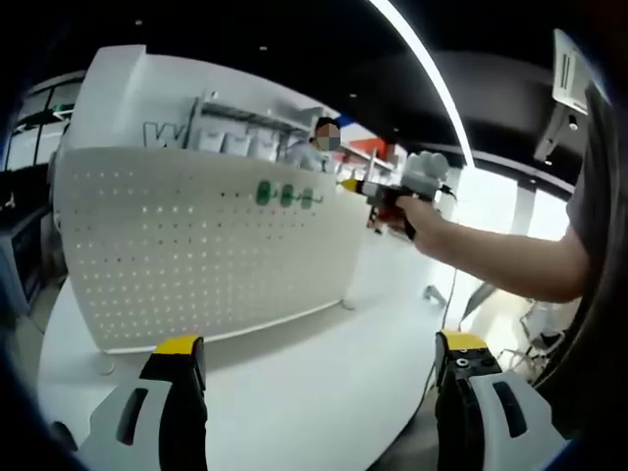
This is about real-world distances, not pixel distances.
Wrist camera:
Straight-line distance, the point at (230,254) to the point at (218,364): 219 mm.
The camera is separated from the point at (454,182) by 4487 mm.
The real-world distance between the point at (196,80) and the point at (454,182) is approximately 5863 mm.
Measured from the camera, the point at (385,103) is 2881 mm away.
